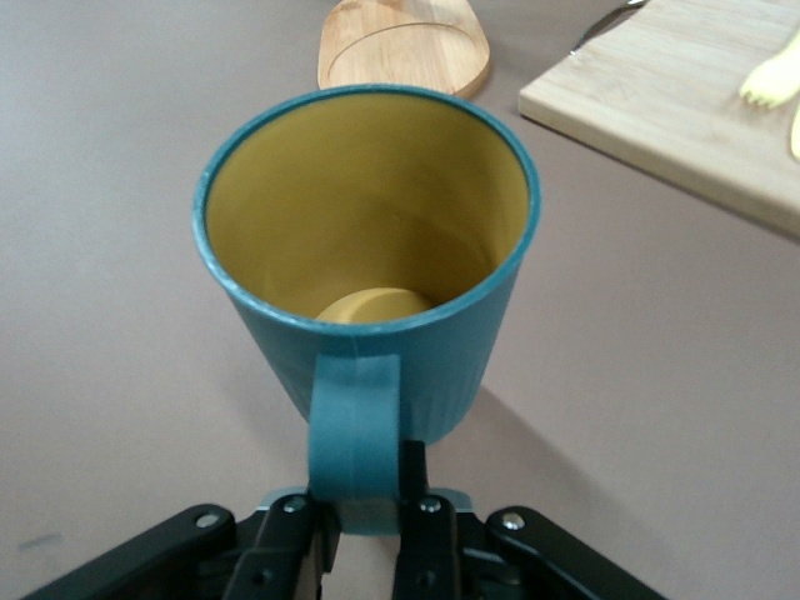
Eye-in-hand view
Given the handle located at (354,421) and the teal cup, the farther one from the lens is the teal cup.
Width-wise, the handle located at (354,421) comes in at two centimetres.
